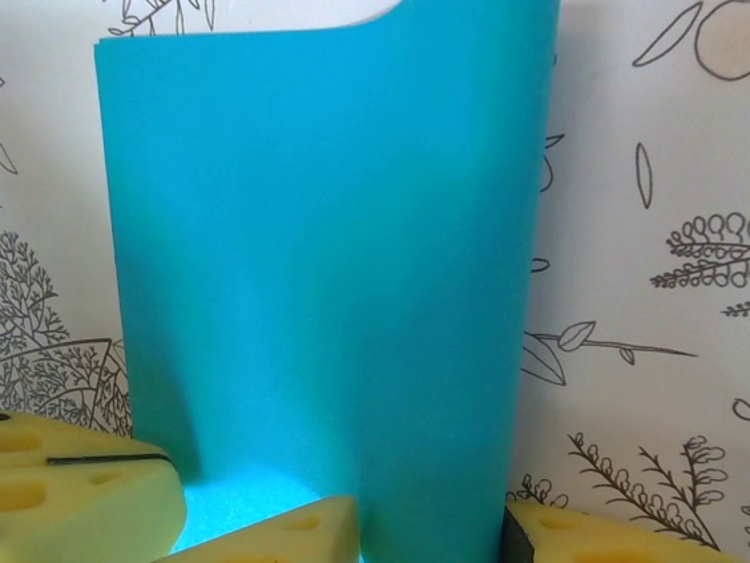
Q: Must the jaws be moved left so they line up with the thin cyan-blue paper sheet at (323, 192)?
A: yes
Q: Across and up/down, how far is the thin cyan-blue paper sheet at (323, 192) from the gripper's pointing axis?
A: left by 1.8 centimetres and up by 5.4 centimetres
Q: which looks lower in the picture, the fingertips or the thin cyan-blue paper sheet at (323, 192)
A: the fingertips
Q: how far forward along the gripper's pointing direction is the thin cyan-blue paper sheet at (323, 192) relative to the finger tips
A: 1.7 centimetres
